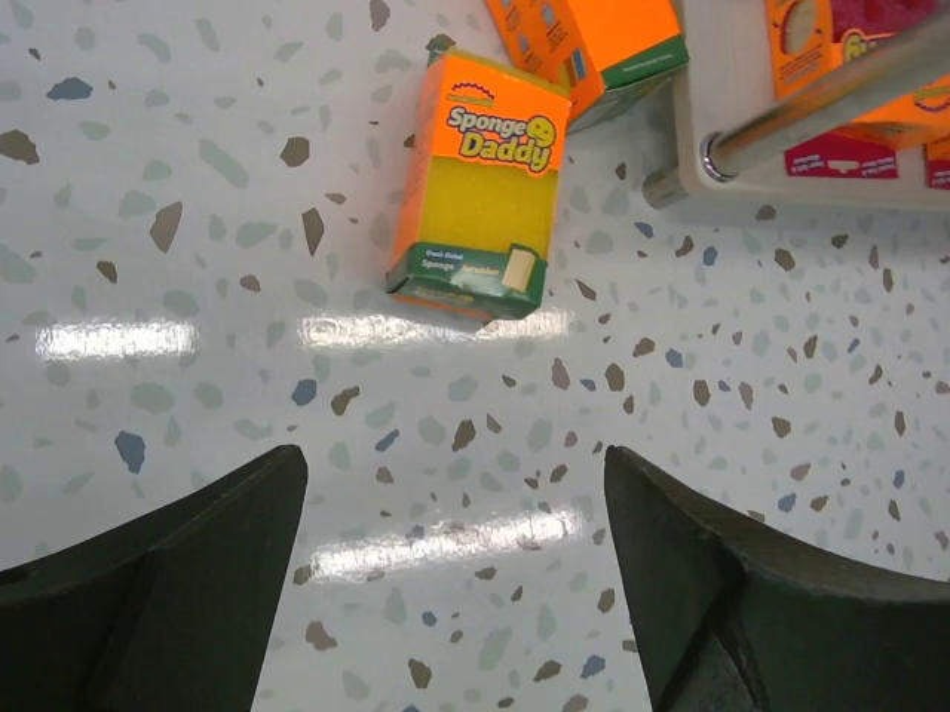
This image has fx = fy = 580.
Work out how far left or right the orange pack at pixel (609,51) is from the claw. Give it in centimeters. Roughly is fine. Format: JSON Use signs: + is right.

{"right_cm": 8}

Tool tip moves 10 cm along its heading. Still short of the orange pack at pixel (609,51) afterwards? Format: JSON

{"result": true}

